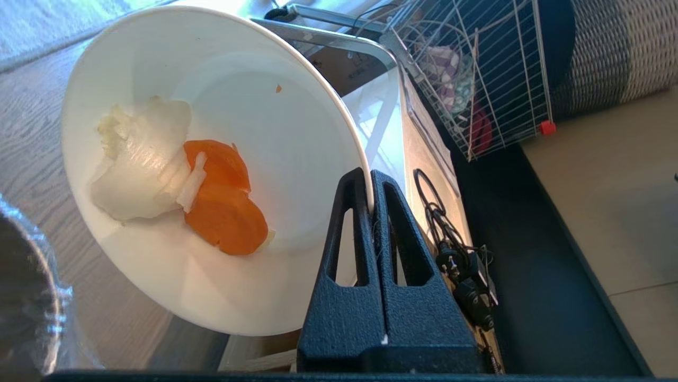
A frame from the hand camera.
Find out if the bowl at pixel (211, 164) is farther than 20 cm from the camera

Nope

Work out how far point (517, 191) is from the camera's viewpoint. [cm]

92.0 cm

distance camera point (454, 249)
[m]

0.520 m

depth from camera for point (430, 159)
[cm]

75.8 cm

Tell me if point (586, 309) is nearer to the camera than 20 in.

Nope

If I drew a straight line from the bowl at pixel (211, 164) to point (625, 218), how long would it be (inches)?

34.3 in

